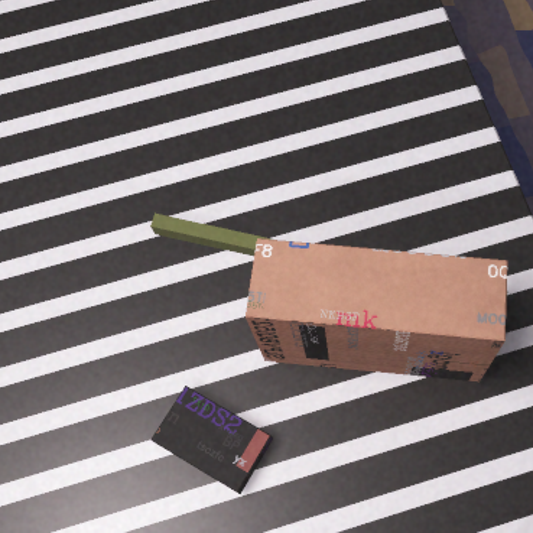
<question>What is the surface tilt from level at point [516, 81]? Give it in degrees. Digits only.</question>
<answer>0</answer>
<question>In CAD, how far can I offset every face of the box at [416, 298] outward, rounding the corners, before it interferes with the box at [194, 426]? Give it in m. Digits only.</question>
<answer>0.04</answer>
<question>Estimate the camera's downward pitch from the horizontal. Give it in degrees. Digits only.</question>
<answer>68</answer>
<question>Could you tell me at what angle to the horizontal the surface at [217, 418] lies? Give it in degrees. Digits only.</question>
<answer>0</answer>
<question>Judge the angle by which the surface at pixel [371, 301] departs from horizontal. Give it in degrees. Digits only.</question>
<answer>0</answer>
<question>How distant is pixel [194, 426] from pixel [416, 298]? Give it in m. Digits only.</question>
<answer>0.17</answer>
